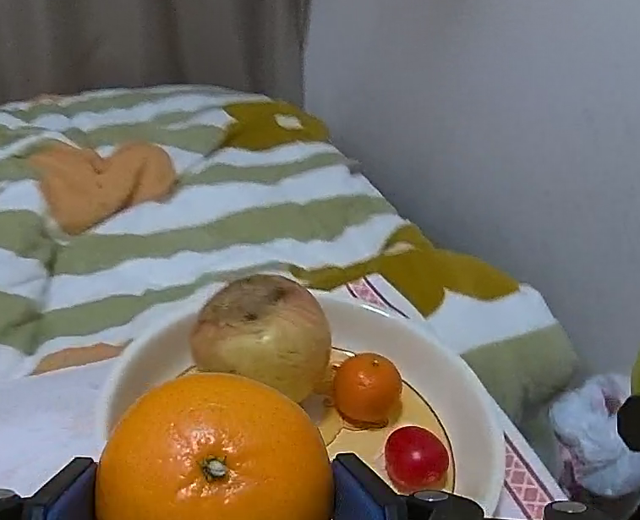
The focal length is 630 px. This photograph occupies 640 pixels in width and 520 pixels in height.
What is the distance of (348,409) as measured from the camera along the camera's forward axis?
327 millimetres

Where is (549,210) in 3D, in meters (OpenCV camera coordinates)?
(0.323, -0.074, 0.848)

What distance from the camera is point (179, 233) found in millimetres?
813

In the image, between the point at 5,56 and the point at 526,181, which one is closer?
the point at 526,181

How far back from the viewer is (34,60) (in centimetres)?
122.8

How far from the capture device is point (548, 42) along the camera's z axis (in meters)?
0.781

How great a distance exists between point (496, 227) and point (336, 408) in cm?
68.1

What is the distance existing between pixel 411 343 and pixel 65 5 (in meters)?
1.187

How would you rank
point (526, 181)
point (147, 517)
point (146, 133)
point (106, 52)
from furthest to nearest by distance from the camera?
point (106, 52), point (146, 133), point (526, 181), point (147, 517)

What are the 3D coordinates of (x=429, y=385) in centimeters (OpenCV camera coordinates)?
(6.3, 6.9, 34.9)

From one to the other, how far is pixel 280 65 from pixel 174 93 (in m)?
0.282

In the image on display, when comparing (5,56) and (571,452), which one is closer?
(571,452)

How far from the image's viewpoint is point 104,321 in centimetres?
65.2

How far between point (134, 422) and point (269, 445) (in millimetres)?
31

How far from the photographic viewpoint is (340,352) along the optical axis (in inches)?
14.67

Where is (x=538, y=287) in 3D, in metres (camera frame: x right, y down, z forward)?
(0.323, 0.034, 0.895)

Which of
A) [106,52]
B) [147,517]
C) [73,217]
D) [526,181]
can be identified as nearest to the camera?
[147,517]

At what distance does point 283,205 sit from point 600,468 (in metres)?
0.543

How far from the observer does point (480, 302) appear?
58.7 cm

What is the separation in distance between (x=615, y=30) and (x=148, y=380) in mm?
679

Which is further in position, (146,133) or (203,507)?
(146,133)

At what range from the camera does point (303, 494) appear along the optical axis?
126 millimetres

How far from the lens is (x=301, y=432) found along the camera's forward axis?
0.136 metres
